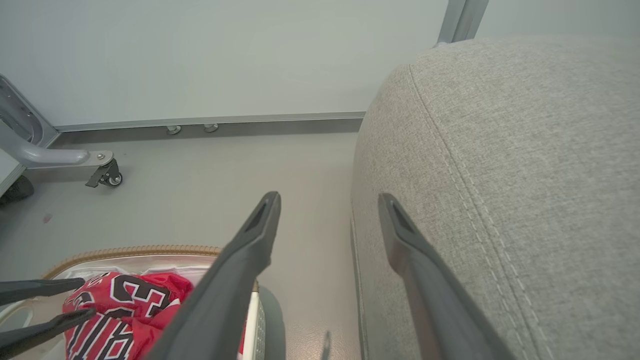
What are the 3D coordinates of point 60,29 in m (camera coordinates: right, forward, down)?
(-0.493, 0.430, -0.286)

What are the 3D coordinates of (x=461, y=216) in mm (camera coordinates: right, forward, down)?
(80, 136, 21)

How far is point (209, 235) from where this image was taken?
18.95 inches

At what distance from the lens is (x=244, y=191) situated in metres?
0.55

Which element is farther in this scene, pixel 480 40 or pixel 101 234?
pixel 101 234

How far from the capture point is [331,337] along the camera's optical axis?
14.33 inches

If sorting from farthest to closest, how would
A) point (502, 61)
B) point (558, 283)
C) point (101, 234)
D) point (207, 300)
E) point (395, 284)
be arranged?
point (101, 234)
point (502, 61)
point (395, 284)
point (558, 283)
point (207, 300)

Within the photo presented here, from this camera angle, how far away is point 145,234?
1.600 ft

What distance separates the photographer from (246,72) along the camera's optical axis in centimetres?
51.9

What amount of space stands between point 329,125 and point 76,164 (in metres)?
0.60

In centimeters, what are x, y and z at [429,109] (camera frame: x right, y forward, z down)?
(8.6, 18.9, -5.4)

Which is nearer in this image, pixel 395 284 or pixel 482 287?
pixel 482 287

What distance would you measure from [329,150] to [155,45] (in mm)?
425

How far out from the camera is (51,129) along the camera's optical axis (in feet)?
1.96

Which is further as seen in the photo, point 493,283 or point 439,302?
point 493,283

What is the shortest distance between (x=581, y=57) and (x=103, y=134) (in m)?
0.98

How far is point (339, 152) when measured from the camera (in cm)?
61.2

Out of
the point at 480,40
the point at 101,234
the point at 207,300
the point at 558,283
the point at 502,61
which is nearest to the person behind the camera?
the point at 207,300

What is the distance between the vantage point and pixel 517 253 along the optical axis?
0.367 feet

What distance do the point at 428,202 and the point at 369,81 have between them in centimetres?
45.2

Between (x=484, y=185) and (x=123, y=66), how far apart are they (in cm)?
66.4

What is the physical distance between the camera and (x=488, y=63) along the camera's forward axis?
0.19 metres

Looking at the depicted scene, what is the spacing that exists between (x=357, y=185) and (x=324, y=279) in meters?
0.21
